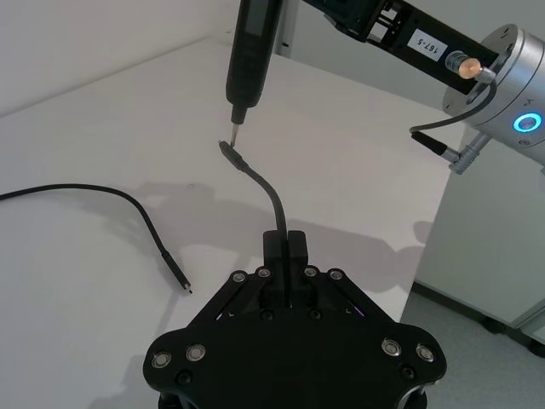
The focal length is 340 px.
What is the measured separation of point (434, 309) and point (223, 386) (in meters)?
1.117

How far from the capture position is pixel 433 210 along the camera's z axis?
1.289ft

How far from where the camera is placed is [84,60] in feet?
1.582

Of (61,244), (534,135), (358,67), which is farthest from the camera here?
(358,67)

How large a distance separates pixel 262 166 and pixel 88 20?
1.057 feet

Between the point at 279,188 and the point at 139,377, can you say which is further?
the point at 279,188

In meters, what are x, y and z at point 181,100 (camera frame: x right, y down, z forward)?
(-0.136, -0.159, 0.506)

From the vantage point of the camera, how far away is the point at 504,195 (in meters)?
0.769

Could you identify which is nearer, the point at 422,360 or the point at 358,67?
the point at 422,360

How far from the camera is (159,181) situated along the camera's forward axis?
372 millimetres

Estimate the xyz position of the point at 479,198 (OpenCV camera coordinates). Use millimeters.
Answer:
(500, -17, 801)

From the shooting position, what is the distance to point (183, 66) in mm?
595

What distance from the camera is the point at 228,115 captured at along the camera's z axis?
0.491 m

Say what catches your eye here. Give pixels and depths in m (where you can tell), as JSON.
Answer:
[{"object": "white cabinet", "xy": [485, 247], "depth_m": 0.858}, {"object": "held plug", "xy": [228, 147]}]

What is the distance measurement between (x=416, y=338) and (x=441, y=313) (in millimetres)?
1089

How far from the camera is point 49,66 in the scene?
0.440 meters

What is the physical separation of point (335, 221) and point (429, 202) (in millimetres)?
134

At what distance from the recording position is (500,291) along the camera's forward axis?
2.971ft
